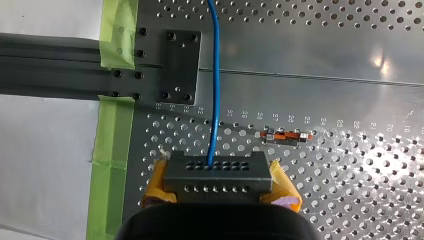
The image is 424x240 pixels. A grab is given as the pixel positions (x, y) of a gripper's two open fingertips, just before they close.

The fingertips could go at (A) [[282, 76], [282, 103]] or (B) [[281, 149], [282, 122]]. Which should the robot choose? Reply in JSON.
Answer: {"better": "B", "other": "misses"}

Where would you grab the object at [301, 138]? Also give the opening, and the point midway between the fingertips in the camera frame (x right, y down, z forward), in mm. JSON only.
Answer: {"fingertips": [[282, 152], [283, 119]], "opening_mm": 29, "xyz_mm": [61, 6, 262]}

